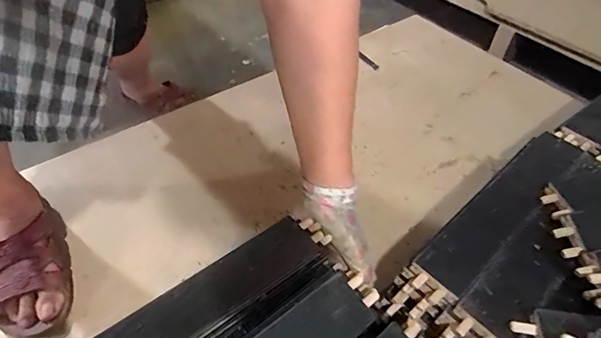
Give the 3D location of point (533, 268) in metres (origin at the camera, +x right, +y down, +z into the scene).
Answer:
(0.219, 0.094, 0.381)

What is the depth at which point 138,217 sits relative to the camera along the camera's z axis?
1.931ft

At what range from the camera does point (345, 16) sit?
314mm

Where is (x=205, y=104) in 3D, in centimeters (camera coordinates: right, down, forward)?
(-18.2, -12.3, 74.7)

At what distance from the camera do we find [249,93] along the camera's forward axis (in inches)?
34.32

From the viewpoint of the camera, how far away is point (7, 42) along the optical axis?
0.28 metres

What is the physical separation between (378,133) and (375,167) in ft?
0.26

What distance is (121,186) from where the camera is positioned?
0.63 metres

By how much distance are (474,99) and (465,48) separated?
16.3 centimetres

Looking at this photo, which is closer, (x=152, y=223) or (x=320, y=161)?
(x=320, y=161)

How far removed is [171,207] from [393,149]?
38.1cm

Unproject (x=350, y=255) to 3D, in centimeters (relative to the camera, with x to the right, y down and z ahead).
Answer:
(5.2, 8.9, 41.0)

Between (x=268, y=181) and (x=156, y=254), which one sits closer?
(x=156, y=254)

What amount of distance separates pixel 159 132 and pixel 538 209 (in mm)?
584

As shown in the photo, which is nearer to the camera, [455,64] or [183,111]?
[183,111]

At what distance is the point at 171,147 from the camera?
2.238ft

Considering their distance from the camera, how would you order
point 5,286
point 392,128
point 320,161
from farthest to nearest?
point 392,128 → point 5,286 → point 320,161

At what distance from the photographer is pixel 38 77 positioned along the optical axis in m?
0.31

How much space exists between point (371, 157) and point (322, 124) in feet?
1.07

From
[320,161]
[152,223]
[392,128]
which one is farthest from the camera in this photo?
[392,128]

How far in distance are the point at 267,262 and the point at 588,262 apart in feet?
0.94

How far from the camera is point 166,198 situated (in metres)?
0.62

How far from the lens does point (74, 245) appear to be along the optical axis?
21.47 inches
